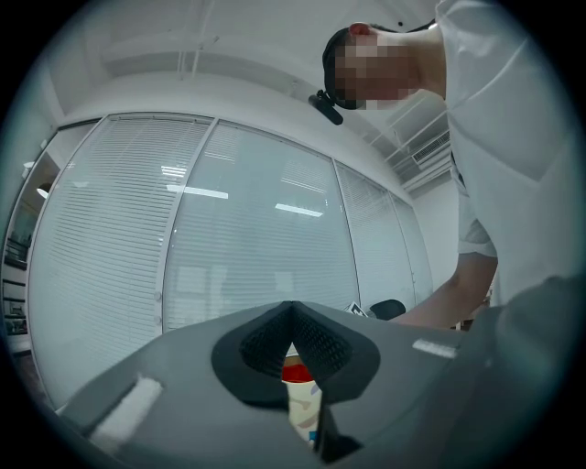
Operator: Camera-to-spot at <269, 196> range in m?
Robot: 0.774
Operator: Camera-to-spot at <374, 190> range in m?
Robot: 1.371
Operator: Camera-to-spot at <296, 153> range in m?
Robot: 1.004
Operator: Camera-to-spot at <224, 198> range in m?
Robot: 0.656
